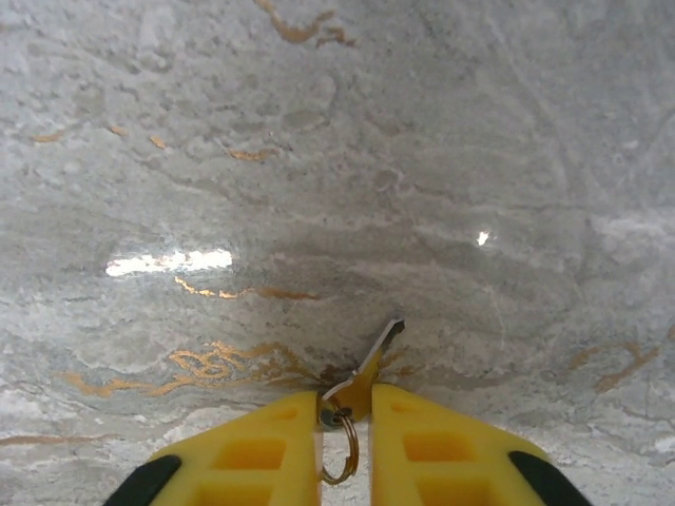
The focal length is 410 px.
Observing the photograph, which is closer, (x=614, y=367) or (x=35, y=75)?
(x=35, y=75)

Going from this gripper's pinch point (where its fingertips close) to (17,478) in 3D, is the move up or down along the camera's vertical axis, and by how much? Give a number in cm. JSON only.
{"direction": "down", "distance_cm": 2.3}

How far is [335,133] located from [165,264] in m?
0.041

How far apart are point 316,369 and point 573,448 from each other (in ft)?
0.213

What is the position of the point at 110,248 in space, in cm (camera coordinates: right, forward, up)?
(-4.4, 7.9, 0.1)

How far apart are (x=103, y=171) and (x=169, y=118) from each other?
16mm

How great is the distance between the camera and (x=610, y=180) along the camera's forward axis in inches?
2.78

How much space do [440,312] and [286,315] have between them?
0.102 feet

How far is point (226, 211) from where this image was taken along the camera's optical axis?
75 millimetres

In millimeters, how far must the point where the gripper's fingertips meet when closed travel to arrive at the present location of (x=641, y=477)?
77

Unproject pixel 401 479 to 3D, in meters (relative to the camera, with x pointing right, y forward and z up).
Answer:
(0.009, 0.057, -0.032)

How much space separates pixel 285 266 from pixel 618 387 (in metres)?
0.077

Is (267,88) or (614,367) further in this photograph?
(614,367)

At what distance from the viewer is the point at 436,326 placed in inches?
3.31

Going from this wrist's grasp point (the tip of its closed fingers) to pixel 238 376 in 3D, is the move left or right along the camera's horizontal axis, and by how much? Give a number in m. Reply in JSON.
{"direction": "left", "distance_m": 0.023}

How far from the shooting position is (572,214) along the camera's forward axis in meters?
0.073

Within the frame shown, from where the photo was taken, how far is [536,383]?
0.090 meters

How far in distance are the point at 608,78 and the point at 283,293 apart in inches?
2.61

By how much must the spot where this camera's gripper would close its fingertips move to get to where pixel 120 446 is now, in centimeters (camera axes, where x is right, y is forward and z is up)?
(-5.5, 0.8, -1.3)

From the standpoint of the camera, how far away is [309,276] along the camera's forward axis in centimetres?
8.0

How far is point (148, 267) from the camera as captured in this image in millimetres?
80

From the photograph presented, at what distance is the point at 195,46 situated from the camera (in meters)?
0.064

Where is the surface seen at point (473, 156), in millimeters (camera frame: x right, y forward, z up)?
(23, 70, 16)

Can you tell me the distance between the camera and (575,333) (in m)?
0.084
